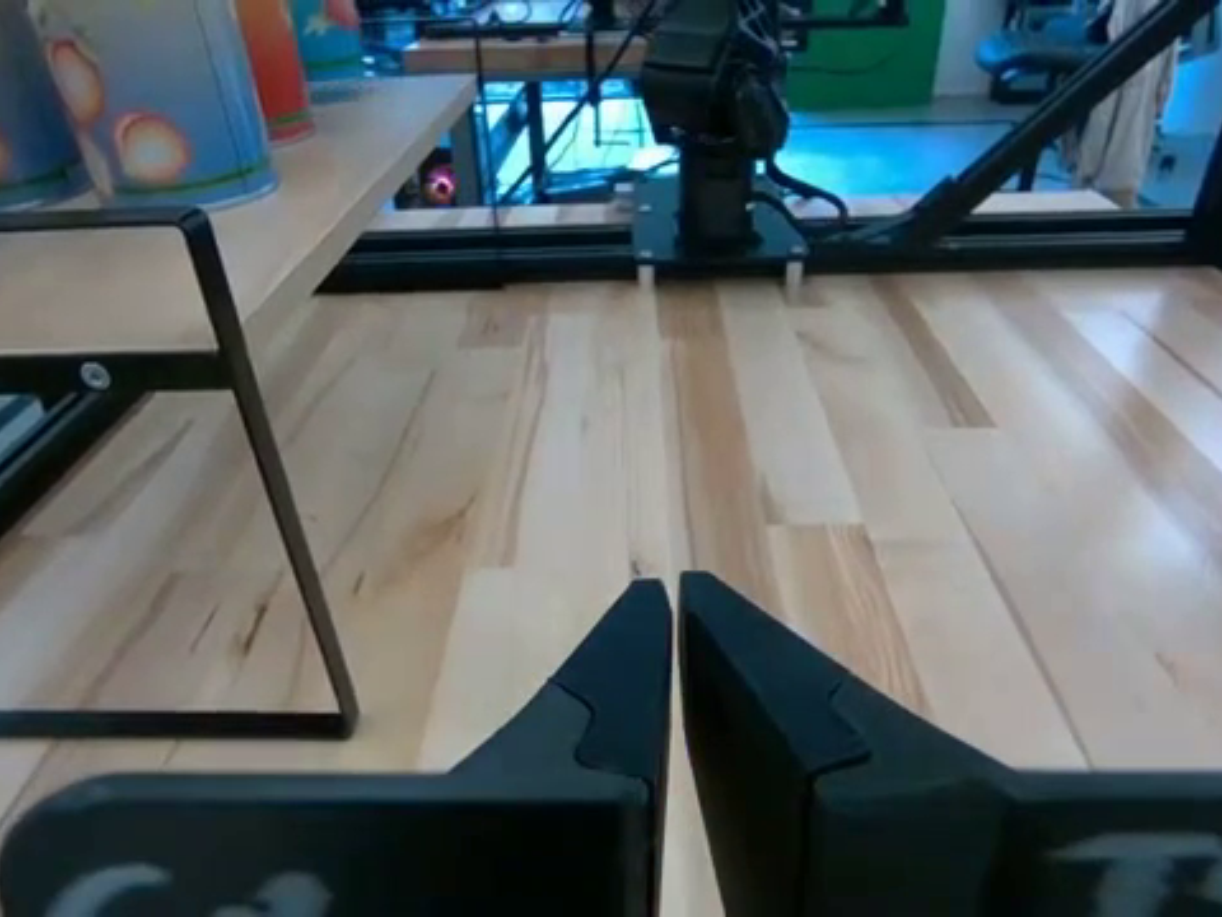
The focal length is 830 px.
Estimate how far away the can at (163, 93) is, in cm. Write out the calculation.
Actual span ≈ 6.2 cm
Opposite edges: (70, 117), (250, 72)
Apparent span = √((250 - 70)² + (117 - 72)²) = 186 px
Depth = focal length · actual span / apparent span = 830 · 6.2 / 186 = 27.7 cm
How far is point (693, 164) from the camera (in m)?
0.58
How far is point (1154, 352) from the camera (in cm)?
49.7
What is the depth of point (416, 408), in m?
0.47
